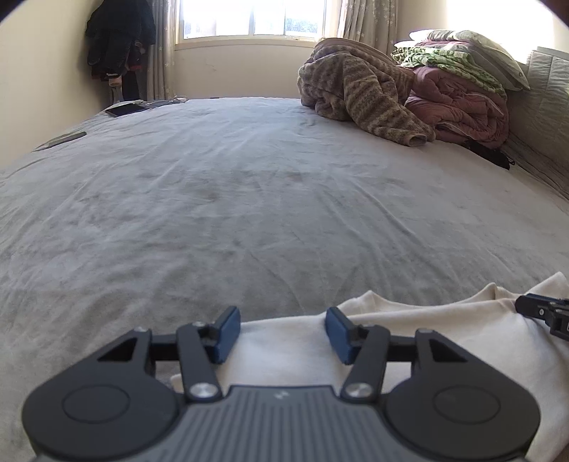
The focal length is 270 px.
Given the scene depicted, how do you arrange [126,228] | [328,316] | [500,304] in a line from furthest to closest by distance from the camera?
[126,228], [500,304], [328,316]

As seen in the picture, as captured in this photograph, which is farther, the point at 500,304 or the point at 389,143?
the point at 389,143

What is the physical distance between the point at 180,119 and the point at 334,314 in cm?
82.7

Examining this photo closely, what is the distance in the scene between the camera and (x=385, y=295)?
0.194 m

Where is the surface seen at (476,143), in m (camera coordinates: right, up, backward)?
(0.773, 0.424, -0.781)

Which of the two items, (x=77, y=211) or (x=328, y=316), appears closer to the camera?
(x=328, y=316)

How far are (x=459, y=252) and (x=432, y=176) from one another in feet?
0.855

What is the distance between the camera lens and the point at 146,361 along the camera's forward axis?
71mm

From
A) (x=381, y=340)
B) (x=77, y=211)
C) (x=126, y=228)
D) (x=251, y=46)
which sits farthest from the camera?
(x=251, y=46)

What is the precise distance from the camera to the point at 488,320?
0.156 m

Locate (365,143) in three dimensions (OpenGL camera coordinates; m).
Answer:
(0.199, 0.250, -0.567)

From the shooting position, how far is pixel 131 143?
20.48 inches

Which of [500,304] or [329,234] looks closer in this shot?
[500,304]

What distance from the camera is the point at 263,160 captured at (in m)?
0.411

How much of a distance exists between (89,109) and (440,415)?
256.0cm

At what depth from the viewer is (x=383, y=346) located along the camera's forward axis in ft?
0.274

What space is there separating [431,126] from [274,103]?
2.145 ft

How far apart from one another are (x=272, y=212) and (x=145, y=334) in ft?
0.698

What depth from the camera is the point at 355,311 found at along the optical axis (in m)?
0.172

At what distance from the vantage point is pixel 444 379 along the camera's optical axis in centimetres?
5.6

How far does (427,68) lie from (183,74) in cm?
207.9

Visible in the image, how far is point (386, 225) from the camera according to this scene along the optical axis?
0.278 m

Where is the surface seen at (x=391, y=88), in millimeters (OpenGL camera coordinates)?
(379, 557, -733)
